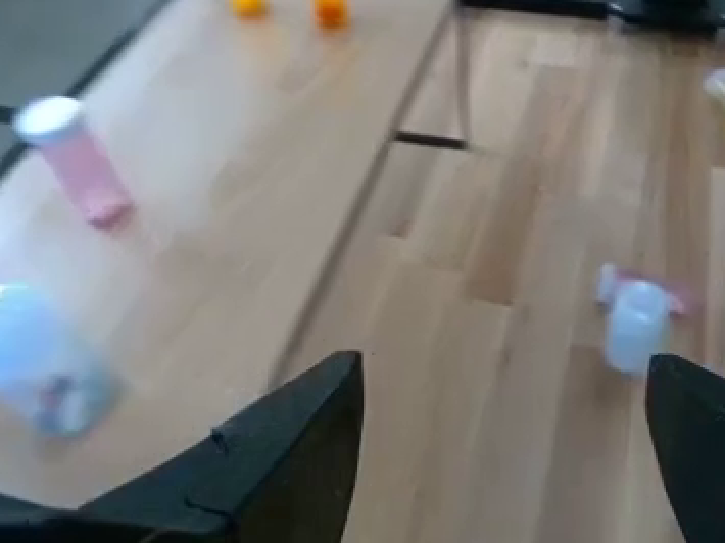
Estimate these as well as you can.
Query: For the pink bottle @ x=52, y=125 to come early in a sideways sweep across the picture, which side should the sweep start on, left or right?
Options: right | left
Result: left
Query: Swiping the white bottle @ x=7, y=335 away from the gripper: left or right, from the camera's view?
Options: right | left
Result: left
